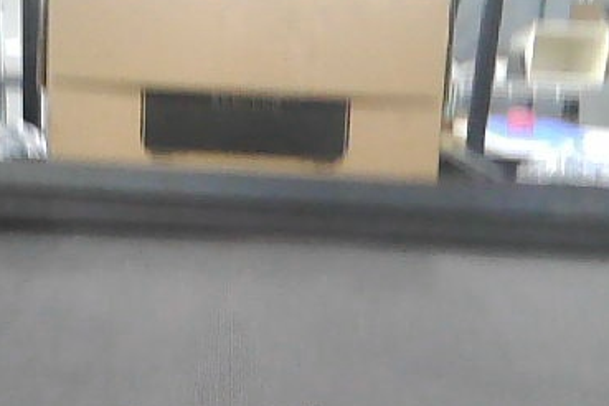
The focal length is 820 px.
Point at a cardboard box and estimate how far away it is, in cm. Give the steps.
Pixel: (299, 78)
Endpoints: (47, 64), (443, 85)
Apparent size = √((443 − 47)² + (85 − 64)²) = 397 px
Physical size ≈ 46.6 cm
Depth = focal length × physical size / apparent size = 820 × 46.6 / 397 = 96.3 cm
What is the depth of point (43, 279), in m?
0.787
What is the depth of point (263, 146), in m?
0.960
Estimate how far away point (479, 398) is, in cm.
57.2
